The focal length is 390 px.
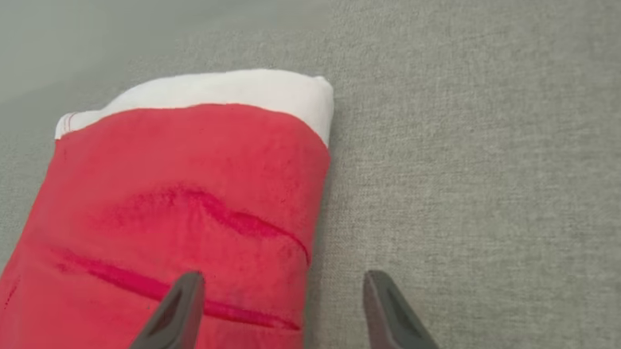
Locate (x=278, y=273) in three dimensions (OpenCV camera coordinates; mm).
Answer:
(-10, 31, 120)

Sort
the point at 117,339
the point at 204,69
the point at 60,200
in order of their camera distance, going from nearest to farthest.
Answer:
the point at 117,339, the point at 60,200, the point at 204,69

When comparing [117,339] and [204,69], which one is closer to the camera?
[117,339]

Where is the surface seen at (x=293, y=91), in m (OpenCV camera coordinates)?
(-0.007, -0.032, 0.162)

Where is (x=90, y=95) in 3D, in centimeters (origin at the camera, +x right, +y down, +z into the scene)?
(-17.7, -6.3, 31.5)

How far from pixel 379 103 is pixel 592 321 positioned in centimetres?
11.3

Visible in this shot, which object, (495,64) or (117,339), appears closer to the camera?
(117,339)

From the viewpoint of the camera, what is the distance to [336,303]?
0.14m

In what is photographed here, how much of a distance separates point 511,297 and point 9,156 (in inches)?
15.08

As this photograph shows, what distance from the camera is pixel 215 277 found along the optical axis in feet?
0.39

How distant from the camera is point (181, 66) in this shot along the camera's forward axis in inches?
10.87

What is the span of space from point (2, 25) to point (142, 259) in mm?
860

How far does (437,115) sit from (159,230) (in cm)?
11.5

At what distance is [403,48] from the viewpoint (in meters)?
0.20

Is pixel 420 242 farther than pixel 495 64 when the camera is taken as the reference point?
No

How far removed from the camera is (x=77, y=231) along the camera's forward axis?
14.2 centimetres

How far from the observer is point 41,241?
5.88 inches

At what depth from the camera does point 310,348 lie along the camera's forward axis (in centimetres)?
13.0

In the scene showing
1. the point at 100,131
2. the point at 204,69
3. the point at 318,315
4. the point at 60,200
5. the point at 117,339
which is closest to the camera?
the point at 117,339

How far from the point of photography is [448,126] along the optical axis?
16.0 cm

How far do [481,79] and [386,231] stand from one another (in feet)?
0.24

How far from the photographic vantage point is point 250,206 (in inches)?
5.01

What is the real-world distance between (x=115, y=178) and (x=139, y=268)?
4.5cm
